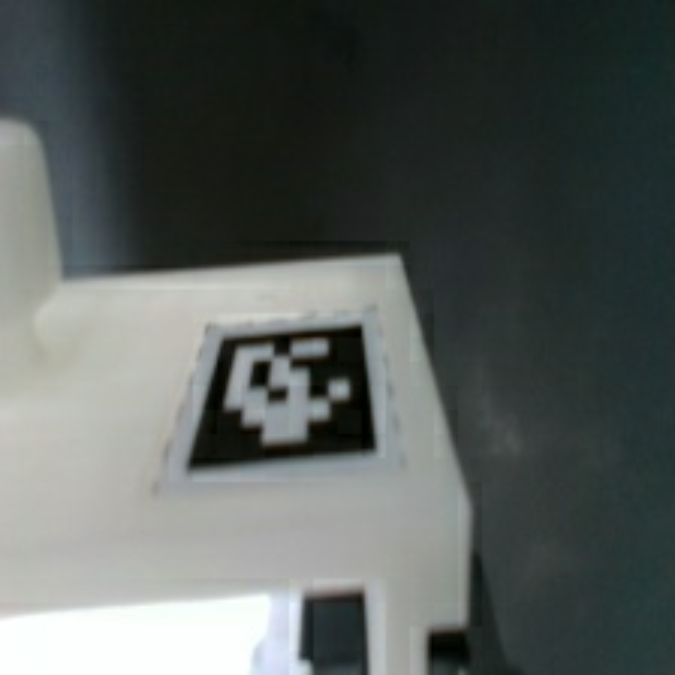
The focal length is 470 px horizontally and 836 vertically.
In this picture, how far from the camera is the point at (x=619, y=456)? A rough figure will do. 15cm.
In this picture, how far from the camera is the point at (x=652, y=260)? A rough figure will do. 14cm.
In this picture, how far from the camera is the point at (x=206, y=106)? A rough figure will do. 13cm.
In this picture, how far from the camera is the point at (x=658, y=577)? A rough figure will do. 16cm.
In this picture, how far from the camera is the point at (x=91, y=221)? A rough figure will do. 14cm.
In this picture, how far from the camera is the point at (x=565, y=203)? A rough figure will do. 13cm.
